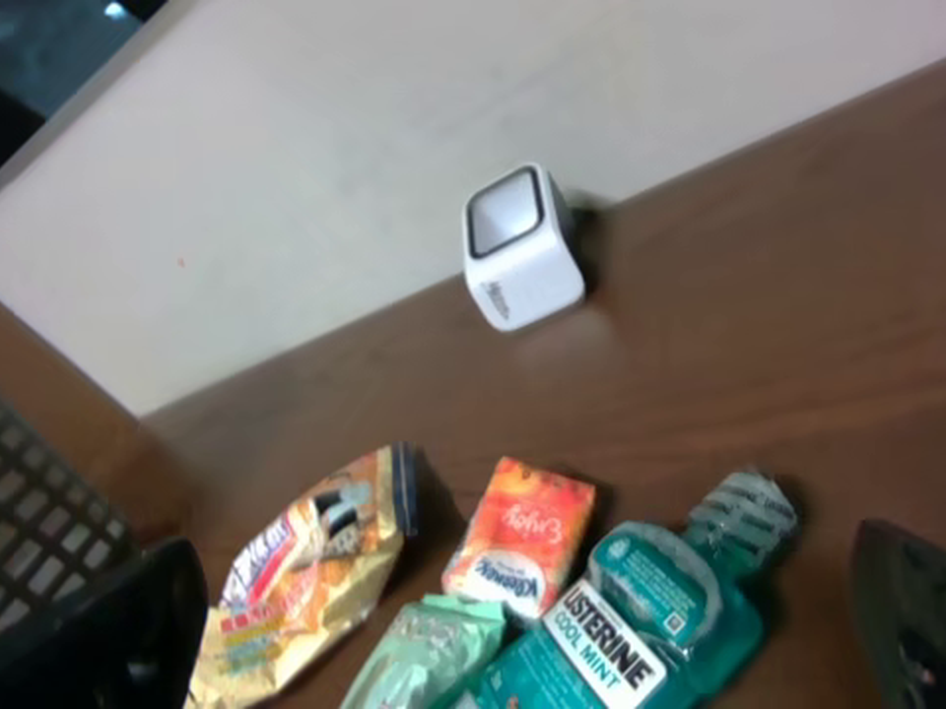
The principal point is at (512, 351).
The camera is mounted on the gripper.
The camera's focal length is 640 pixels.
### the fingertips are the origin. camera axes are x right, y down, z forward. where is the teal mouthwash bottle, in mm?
(47, 65, 128)

